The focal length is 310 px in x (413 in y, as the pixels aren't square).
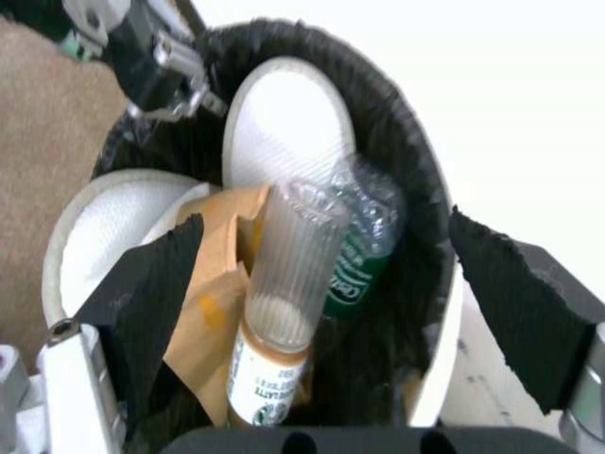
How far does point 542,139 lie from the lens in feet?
0.868

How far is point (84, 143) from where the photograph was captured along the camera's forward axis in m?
0.570

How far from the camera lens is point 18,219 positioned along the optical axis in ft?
1.672

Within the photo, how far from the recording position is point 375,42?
361 mm

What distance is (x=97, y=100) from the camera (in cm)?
59.7

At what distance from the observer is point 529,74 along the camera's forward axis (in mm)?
254

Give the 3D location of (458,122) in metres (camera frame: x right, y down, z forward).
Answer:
(0.164, -0.084, 0.319)

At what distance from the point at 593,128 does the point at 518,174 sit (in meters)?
0.061

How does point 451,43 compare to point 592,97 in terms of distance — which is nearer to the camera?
point 592,97

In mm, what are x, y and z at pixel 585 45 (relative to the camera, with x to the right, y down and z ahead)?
(206, -100, 222)

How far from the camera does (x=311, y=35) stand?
0.235m

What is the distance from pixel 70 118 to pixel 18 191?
130 millimetres

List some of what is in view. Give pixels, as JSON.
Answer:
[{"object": "clear ribbed bottle", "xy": [287, 283]}, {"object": "green-labelled bottle", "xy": [362, 251]}]

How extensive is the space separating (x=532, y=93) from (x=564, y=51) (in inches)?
1.20

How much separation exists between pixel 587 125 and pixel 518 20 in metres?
0.082

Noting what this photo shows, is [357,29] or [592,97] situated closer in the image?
[592,97]

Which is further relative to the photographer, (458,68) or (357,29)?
(357,29)

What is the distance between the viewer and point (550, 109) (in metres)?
0.252
